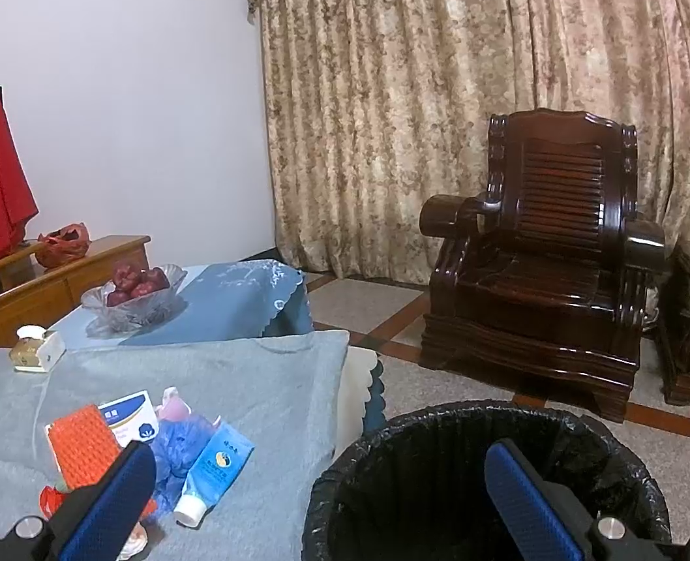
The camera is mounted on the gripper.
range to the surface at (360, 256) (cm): 251
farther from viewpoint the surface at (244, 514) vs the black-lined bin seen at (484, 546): black-lined bin seen at (484, 546)
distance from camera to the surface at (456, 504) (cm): 43
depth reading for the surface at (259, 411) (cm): 49
